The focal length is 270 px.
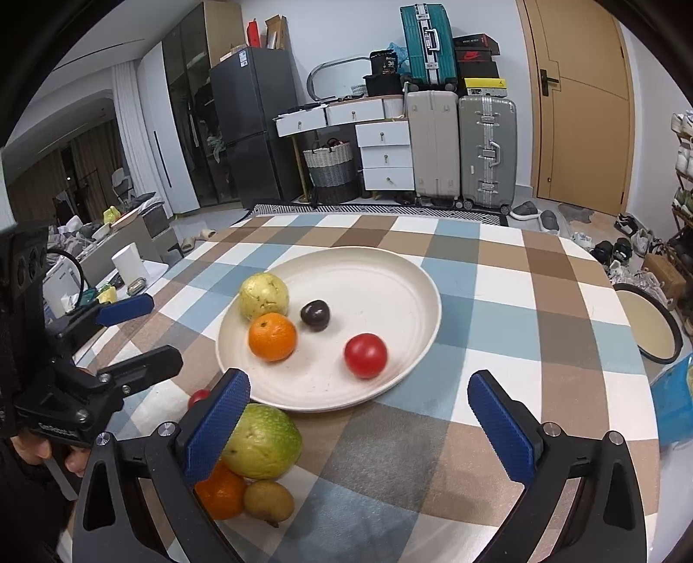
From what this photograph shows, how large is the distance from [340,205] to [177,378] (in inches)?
69.78

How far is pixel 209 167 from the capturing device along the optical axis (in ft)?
7.054

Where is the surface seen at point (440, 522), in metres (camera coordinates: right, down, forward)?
(0.046, 0.124, 0.105)

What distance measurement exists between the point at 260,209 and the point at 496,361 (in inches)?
88.56

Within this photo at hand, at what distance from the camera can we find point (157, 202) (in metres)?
1.344

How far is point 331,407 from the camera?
0.148 meters

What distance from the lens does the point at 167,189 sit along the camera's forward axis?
253.3 cm

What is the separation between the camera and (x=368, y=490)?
0.421 feet

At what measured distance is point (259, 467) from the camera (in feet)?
0.377

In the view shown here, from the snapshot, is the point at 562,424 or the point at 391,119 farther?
the point at 391,119

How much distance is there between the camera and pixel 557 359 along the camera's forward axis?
0.170 meters

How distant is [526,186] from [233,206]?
8.884 ft

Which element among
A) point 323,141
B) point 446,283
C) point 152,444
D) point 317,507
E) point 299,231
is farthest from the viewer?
point 323,141

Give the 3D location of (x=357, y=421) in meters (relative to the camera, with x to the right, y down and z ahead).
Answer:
(-0.001, 0.082, 0.167)

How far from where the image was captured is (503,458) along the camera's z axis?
0.230 ft

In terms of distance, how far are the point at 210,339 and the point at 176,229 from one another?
302.1 cm

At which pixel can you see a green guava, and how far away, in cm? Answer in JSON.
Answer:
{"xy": [264, 442], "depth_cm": 11.9}

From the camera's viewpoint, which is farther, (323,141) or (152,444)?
(323,141)
